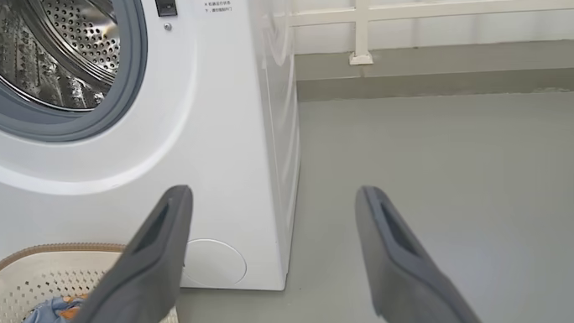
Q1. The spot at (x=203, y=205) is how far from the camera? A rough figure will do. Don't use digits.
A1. Five hundred sixty-nine millimetres.

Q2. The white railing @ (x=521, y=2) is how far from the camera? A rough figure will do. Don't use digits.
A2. One thousand one hundred seventy-one millimetres.

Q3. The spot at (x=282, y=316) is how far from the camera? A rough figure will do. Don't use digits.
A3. Six hundred forty-seven millimetres.

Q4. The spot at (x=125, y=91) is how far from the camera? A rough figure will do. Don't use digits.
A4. Four hundred ninety-four millimetres.

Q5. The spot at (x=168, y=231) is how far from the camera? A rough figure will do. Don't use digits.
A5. Eighty-five millimetres.

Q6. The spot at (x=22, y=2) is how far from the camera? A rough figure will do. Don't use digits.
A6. Seven hundred twenty-six millimetres.

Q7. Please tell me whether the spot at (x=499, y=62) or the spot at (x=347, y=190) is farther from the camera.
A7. The spot at (x=499, y=62).

